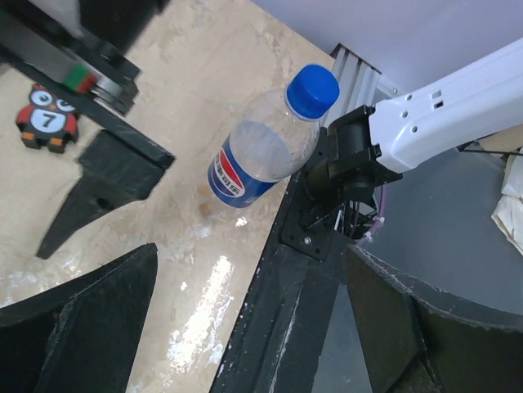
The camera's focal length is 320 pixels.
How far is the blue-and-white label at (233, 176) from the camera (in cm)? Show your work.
Real size ≈ 5.5 cm
Opposite edges: (214, 159), (257, 198)
Size in the image = √((257 - 214)² + (198 - 159)²) = 58 px
Depth = focal length · real size / size in the image = 320 · 5.5 / 58 = 30.3 cm
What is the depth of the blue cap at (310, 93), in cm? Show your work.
Real size ≈ 3.3 cm
Opposite edges: (295, 111), (329, 72)
Size in the image = √((329 - 295)² + (111 - 72)²) = 52 px
Depth = focal length · real size / size in the image = 320 · 3.3 / 52 = 20.3 cm
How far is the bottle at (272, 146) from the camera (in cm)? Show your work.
Real size ≈ 6.1 cm
Opposite edges: (237, 124), (302, 165)
Size in the image = √((302 - 237)² + (165 - 124)²) = 77 px
Depth = focal length · real size / size in the image = 320 · 6.1 / 77 = 25.4 cm
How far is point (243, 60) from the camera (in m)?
0.489
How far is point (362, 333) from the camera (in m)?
0.120
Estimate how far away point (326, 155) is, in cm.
47.6
